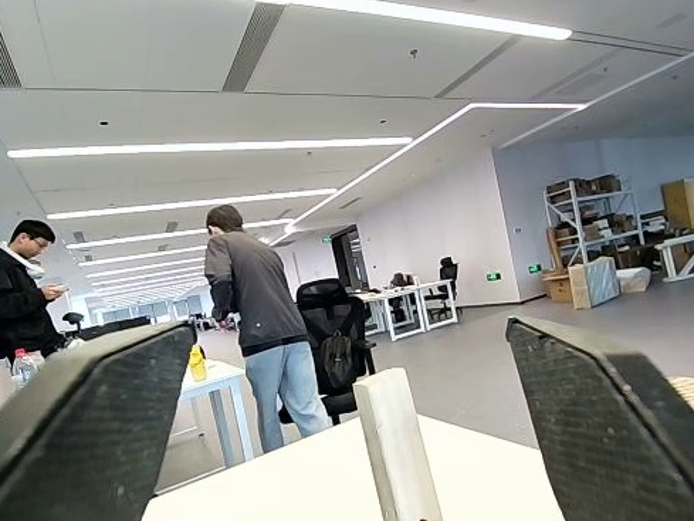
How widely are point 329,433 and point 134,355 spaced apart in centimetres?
83.2

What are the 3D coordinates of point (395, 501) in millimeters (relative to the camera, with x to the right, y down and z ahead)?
(25, 124, 210)

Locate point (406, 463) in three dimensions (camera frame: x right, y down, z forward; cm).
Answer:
(3.2, 10.7, 21.8)

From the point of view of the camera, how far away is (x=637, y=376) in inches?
2.48

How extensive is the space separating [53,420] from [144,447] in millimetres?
24

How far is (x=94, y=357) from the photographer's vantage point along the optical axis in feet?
0.213

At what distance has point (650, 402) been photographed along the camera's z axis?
0.058 metres

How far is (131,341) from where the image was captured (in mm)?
73

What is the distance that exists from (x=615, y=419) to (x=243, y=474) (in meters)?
0.793

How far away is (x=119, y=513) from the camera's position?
65 mm

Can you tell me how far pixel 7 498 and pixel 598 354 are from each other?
0.082m

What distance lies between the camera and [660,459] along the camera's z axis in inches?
2.09

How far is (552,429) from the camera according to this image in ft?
0.263

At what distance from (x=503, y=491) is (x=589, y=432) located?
1.751 ft

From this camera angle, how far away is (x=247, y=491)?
26.14 inches

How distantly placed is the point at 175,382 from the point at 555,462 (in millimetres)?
78

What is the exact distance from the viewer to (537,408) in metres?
0.087

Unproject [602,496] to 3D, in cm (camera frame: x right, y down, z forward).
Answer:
(4.0, 3.7, 6.5)
